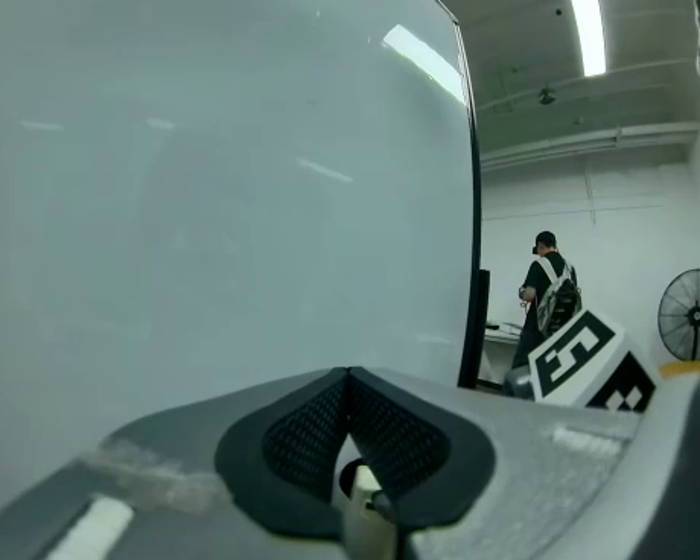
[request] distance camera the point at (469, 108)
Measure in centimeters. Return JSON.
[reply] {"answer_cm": 25.3}
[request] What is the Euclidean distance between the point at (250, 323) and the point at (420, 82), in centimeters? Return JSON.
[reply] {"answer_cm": 29.3}
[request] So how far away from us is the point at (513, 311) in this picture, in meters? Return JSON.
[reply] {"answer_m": 2.322}
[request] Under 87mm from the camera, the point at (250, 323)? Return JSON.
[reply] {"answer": false}
